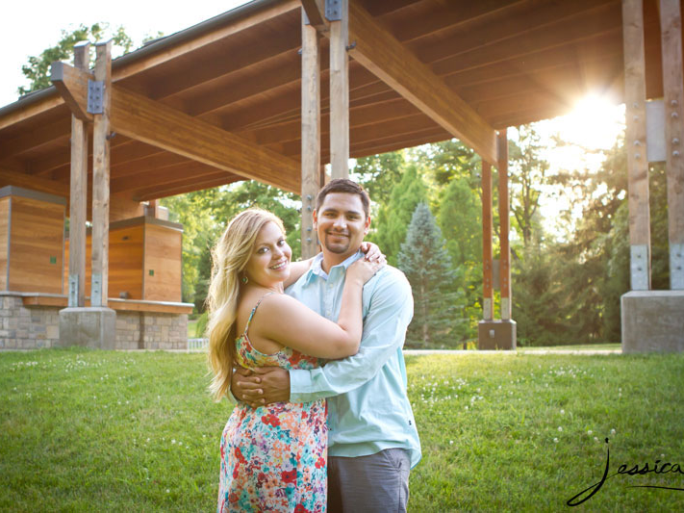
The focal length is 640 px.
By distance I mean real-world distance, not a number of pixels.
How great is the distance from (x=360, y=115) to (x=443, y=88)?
2133 millimetres

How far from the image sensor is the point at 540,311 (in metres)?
25.7

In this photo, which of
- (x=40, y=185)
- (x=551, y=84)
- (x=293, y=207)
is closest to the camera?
(x=551, y=84)

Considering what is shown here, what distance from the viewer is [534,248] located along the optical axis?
27.3 metres

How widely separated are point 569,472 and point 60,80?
925cm

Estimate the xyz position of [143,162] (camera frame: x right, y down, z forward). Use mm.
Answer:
(-4776, -2273, 15388)

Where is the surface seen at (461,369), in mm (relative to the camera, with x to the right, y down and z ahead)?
(1302, 1229, 7064)

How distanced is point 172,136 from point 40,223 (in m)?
3.63

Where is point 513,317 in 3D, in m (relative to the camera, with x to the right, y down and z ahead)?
(6.96, 2.46, 26.35)

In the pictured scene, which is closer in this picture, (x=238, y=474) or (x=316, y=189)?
(x=238, y=474)

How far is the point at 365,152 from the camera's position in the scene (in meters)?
14.5

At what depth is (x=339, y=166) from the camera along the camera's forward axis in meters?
7.17

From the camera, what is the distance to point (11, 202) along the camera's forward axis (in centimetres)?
1240

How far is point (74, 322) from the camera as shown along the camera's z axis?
10.2m

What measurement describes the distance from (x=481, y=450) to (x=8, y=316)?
1037 centimetres

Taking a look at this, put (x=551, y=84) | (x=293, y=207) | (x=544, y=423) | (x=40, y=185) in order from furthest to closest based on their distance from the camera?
(x=293, y=207) > (x=40, y=185) > (x=551, y=84) > (x=544, y=423)

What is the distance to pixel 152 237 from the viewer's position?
613 inches

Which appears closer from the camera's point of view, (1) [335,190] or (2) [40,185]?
(1) [335,190]

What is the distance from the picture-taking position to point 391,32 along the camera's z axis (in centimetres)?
929

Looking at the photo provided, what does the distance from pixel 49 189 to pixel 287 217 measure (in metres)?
10.6

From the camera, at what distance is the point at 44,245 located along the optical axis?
1316cm

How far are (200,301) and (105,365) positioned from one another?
94.2ft

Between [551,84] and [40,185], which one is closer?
[551,84]
